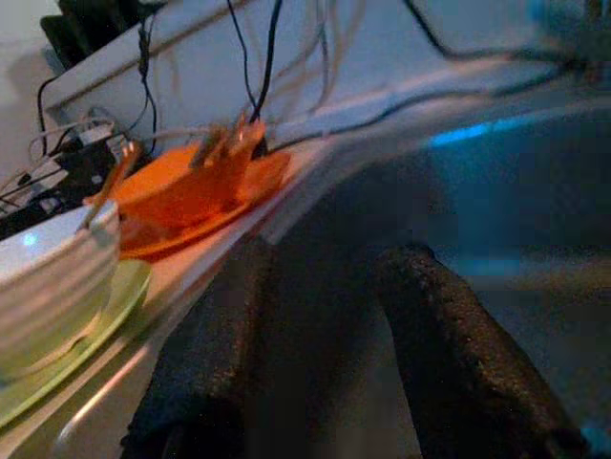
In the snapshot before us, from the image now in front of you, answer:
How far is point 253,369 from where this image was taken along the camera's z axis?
0.061 m

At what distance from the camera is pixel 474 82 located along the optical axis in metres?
0.398

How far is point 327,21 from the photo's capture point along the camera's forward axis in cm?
44.4

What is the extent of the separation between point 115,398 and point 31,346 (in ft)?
0.207

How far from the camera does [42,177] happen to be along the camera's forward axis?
0.643 metres

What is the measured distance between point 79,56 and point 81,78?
52 mm

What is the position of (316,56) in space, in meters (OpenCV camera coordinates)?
(0.013, -0.209, 0.475)

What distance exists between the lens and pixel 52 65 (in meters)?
0.794

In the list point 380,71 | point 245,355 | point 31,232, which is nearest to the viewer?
point 245,355

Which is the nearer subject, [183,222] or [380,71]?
[183,222]

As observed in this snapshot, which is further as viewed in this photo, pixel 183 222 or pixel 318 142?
pixel 318 142

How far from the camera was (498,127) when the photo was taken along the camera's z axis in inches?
13.41

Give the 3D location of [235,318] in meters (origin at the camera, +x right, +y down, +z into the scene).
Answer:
(-0.012, 0.016, 0.066)

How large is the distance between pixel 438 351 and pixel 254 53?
509 millimetres

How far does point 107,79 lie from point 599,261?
2.526 feet

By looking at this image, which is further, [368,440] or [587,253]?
[587,253]

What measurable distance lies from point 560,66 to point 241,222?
0.332 metres

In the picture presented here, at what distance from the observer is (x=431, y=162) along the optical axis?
0.375 meters

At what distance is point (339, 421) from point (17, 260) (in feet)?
0.908

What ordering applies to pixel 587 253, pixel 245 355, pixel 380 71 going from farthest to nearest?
pixel 380 71 → pixel 587 253 → pixel 245 355

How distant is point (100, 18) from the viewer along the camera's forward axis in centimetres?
66.1

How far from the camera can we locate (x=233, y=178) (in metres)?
0.366

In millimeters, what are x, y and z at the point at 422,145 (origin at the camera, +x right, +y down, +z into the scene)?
(115, -77, 375)
